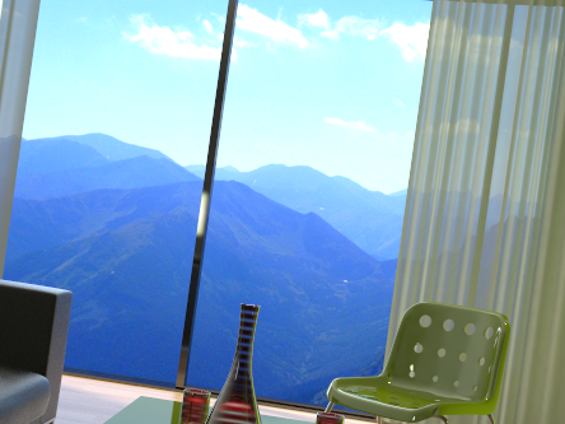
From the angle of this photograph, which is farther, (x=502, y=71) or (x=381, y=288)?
(x=381, y=288)

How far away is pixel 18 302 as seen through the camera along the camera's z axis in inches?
153

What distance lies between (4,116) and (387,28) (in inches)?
273

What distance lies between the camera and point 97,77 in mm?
12217

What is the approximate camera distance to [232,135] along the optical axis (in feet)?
40.7

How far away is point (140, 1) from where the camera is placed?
12324 millimetres

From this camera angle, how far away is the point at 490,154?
6.00m

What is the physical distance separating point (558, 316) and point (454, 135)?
108 cm

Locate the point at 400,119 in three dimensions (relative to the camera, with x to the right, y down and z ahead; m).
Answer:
(1.27, -1.01, 12.32)

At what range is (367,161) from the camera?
1235 centimetres

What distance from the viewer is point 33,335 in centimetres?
388

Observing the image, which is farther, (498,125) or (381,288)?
(381,288)

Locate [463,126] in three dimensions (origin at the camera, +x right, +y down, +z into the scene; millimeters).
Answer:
(953, -449, 6017)

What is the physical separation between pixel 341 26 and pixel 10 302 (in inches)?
354

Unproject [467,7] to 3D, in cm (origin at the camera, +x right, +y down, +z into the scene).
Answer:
(97, -108, 603)

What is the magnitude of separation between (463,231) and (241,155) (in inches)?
259

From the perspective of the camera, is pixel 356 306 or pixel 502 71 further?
pixel 356 306

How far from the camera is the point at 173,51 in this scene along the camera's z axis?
487 inches

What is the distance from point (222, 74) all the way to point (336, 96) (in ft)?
20.5

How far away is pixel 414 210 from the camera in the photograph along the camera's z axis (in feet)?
19.8

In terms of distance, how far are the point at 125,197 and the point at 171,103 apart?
1.15 metres
